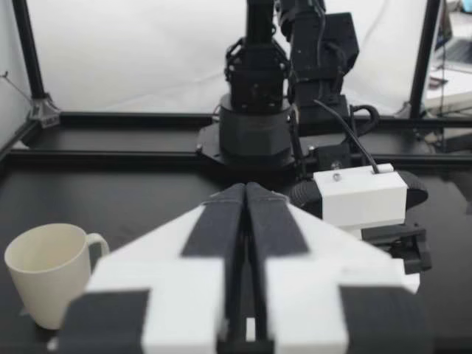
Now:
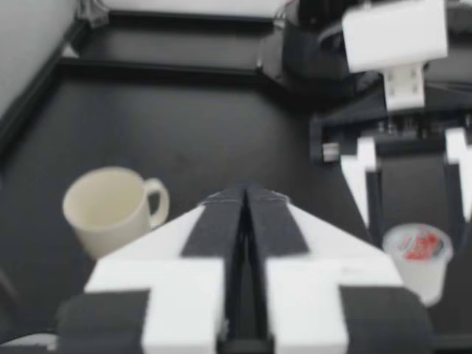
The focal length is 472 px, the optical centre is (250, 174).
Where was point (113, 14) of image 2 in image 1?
[64, 115]
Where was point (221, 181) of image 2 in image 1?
hidden
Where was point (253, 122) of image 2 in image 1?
[193, 194]
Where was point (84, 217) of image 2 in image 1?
[25, 268]
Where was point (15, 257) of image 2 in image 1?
out of view
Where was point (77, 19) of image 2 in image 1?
[29, 119]
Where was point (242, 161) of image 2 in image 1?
hidden
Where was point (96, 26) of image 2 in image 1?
[47, 126]
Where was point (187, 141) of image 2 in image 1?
[131, 211]
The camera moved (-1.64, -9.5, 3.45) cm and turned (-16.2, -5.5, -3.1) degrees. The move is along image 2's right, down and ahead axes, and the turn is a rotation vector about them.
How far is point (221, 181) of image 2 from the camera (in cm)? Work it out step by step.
Match in image 1: hidden, so can't triangulate
Depth ≈ 55.4 cm
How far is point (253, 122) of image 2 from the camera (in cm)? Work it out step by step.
Match in image 1: (193, 194)
Lens distortion: small
Without the rotation = (193, 194) rotated by (16.2, 5.5, 3.1) degrees = (241, 57)
Shift in y = 57 − 122 = -65 px
Pixels from centre = 57 − 174 = -117 px
Depth = (focal length × move down − pixels from centre × move ahead) / shift = (472 × (-9.5) − (-117) × 3.45) / (-65) = (-4484 − (-403.65)) / (-65) = -4080.35 / (-65) = 62.8 cm
